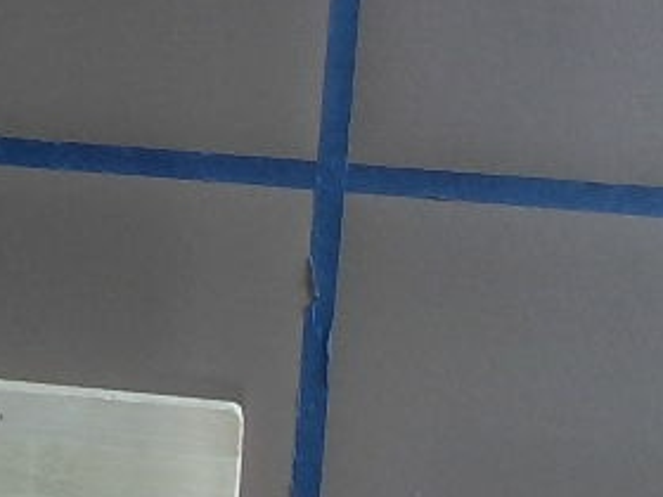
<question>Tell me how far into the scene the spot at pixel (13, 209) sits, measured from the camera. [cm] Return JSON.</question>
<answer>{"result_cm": 37.6}</answer>
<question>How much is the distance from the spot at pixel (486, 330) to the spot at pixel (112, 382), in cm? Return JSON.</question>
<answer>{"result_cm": 13.0}</answer>
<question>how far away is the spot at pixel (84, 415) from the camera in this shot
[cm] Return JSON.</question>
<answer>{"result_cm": 36.4}</answer>
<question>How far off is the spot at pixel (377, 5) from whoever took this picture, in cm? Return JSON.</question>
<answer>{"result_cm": 38.2}</answer>
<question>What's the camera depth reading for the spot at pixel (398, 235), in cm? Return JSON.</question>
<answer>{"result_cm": 38.4}</answer>
